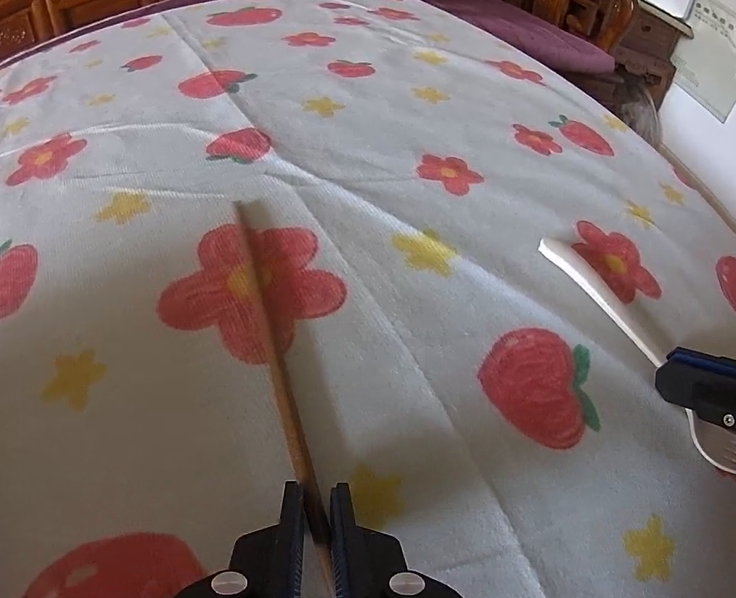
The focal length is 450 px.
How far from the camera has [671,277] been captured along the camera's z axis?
0.705 ft

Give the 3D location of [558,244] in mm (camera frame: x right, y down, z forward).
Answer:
(94, -30, 206)

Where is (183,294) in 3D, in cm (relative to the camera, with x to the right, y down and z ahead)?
(-7.0, -0.4, 16.2)

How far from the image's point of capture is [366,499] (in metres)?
0.123

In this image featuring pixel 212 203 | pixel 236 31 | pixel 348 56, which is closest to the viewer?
pixel 212 203

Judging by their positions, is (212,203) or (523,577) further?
(212,203)

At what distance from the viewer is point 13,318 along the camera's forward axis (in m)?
0.146

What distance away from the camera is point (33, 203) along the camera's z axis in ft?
0.627

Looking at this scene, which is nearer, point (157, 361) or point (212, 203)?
point (157, 361)

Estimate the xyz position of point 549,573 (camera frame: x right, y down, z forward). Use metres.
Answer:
(0.061, 0.083, 0.114)

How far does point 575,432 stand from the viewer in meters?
0.147

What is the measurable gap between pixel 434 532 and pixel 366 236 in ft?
0.398

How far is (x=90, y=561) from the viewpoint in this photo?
9.7cm

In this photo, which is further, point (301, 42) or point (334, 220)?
point (301, 42)

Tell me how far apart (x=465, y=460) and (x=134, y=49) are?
0.435 metres

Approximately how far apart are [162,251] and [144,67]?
0.790 ft

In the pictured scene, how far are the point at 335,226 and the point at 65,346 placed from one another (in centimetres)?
12.2

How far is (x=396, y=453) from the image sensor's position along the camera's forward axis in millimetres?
134

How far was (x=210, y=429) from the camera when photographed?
130 millimetres

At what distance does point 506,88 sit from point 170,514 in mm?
368

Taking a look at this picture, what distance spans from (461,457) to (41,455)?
0.143 meters

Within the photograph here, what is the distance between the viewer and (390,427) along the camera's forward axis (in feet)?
0.455

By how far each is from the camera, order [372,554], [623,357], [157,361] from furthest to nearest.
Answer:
[623,357], [157,361], [372,554]
